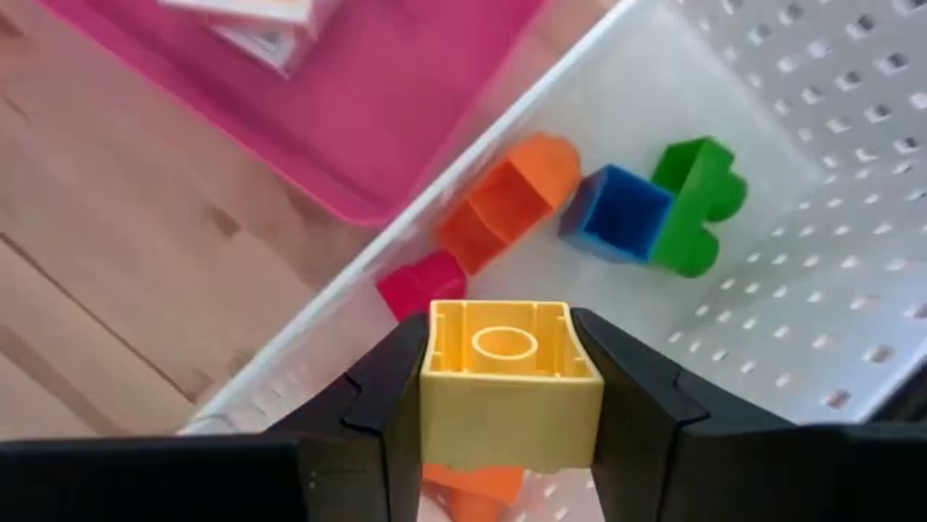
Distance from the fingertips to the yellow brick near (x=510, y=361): 1.8 centimetres.
